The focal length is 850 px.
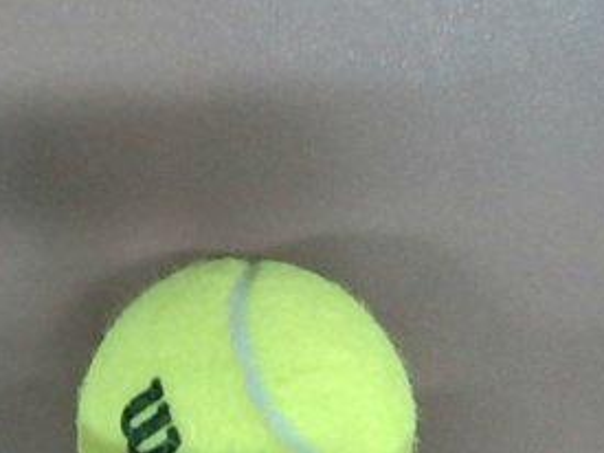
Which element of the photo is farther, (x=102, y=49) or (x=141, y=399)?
(x=102, y=49)

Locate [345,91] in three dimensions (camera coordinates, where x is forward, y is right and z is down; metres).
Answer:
(0.190, 0.010, -0.030)

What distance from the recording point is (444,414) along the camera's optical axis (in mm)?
205

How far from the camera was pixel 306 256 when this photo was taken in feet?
0.65

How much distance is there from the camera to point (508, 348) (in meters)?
0.20

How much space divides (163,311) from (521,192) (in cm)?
8.8

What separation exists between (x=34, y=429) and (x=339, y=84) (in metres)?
0.11

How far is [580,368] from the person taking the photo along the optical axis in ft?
0.67

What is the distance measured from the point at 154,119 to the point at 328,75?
0.132 feet

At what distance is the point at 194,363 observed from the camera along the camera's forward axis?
0.485ft

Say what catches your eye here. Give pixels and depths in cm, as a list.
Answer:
- ball (247, 432): 14.4 cm

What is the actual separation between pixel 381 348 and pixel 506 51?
7.4 cm

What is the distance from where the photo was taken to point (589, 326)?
0.20 m

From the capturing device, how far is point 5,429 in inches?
8.01

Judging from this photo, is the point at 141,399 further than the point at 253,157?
No

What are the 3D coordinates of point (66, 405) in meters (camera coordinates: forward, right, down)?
(0.203, -0.056, 0.042)

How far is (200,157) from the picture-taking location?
19.2 cm

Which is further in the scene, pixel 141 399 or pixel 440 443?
pixel 440 443
